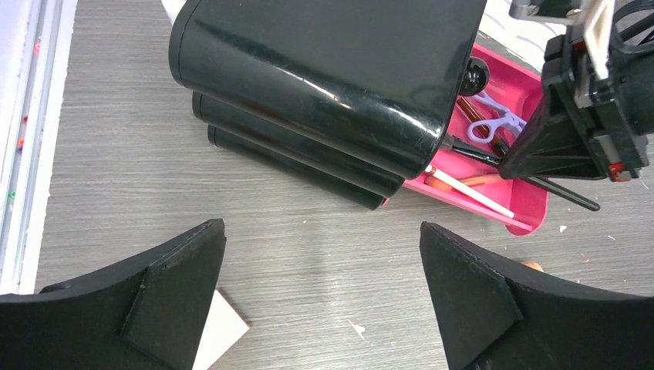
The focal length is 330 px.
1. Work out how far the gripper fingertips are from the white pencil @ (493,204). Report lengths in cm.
25.2 cm
